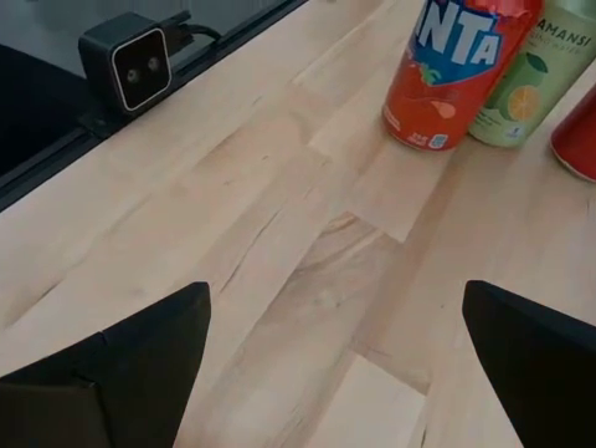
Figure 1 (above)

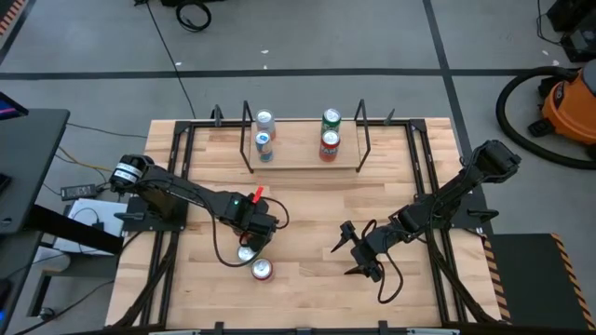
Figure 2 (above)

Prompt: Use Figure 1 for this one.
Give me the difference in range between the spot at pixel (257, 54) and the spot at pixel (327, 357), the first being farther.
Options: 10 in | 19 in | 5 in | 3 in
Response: 5 in

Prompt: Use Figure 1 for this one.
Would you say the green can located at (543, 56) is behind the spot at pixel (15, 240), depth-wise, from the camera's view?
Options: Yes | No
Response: Yes

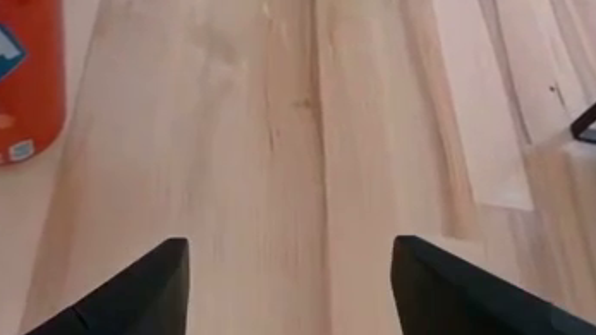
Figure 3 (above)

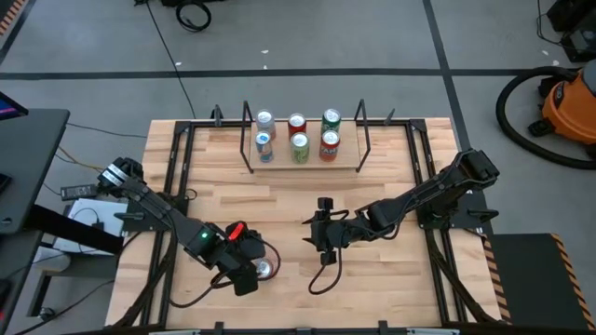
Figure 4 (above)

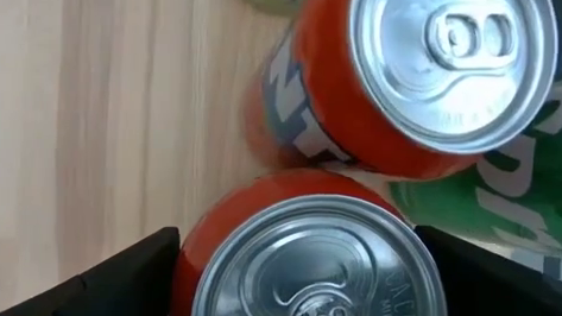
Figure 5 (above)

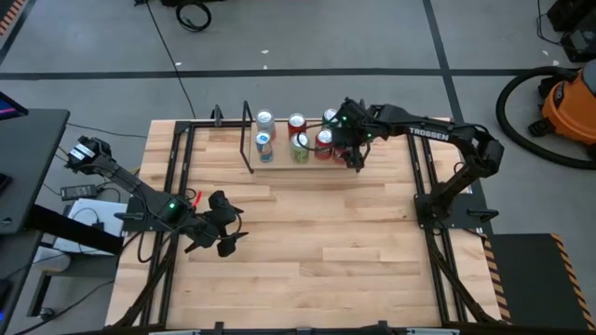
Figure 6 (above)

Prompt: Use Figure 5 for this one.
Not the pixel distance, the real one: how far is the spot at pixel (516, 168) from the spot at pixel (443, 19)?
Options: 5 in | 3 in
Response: 3 in

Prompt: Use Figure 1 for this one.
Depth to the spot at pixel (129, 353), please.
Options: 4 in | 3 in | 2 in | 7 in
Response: 3 in

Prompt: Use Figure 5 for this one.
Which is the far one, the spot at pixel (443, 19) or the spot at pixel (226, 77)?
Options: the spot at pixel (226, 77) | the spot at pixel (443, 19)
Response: the spot at pixel (226, 77)

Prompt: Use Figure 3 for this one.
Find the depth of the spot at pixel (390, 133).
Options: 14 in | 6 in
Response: 14 in

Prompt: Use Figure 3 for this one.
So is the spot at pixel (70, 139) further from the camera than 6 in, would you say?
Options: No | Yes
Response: Yes

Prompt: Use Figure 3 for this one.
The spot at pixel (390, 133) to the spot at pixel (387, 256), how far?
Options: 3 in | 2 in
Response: 3 in

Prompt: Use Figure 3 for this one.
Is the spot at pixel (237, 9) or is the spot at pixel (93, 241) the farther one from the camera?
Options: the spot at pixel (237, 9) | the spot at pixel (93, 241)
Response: the spot at pixel (237, 9)

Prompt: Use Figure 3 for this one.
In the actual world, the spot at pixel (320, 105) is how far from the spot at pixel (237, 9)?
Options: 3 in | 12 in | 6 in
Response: 3 in

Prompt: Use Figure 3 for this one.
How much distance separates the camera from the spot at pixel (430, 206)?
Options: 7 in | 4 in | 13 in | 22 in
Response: 13 in

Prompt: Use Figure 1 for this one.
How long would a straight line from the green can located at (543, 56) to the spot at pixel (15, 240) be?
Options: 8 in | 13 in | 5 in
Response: 13 in

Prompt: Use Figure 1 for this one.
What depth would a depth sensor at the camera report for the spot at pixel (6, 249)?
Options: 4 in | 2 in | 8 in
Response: 8 in

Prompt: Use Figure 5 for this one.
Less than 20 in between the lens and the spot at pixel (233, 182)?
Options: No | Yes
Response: Yes

